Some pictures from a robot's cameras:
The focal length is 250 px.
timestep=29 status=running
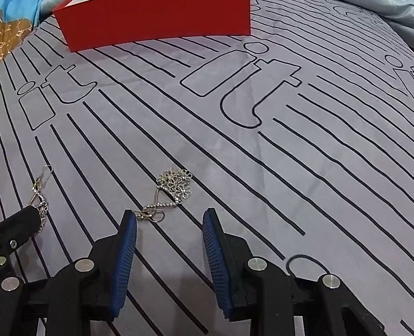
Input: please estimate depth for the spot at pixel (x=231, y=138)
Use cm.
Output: About 17.1cm
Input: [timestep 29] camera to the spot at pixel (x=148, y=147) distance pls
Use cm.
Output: About 17.1cm
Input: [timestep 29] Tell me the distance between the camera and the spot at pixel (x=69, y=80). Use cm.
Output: About 22.6cm
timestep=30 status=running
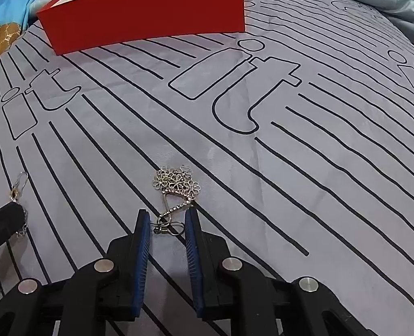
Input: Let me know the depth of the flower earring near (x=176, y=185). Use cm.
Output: About 14.1cm
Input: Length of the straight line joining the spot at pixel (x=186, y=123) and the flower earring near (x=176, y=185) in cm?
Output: About 4.7cm
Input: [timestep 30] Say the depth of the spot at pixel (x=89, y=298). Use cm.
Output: About 5.9cm
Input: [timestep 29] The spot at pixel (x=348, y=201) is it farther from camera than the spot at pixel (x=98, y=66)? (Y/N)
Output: N
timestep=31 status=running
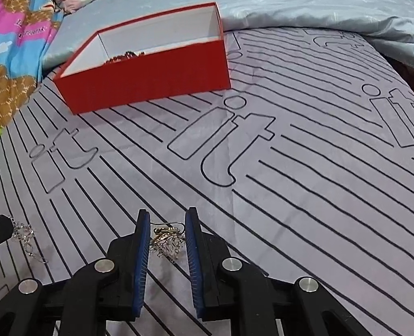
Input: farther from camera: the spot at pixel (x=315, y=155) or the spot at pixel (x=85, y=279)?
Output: The spot at pixel (x=315, y=155)
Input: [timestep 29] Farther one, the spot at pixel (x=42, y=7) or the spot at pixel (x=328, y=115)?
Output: The spot at pixel (x=42, y=7)
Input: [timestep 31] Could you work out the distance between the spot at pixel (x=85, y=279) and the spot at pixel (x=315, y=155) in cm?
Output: About 20.3cm
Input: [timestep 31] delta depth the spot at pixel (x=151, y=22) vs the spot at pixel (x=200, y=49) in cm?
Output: About 12.9cm
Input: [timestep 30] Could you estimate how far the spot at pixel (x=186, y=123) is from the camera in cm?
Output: About 16.6cm
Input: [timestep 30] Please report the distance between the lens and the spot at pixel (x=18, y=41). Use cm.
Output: About 31.1cm
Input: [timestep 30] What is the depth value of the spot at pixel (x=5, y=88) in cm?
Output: About 22.1cm
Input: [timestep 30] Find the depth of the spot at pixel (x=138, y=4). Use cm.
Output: About 20.0cm
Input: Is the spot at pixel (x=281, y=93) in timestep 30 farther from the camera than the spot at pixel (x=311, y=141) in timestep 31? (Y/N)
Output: N
